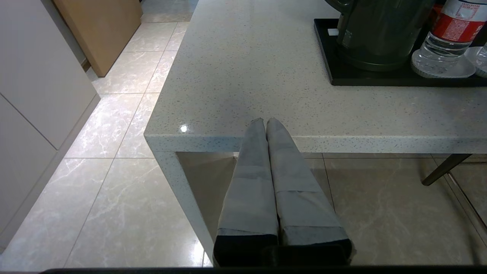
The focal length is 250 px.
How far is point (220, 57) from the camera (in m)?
0.545
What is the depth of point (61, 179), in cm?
152.1
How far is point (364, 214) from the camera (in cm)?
121.6
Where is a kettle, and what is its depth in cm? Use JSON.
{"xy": [379, 23], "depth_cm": 41.7}
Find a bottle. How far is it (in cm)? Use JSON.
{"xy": [462, 17], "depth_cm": 38.7}
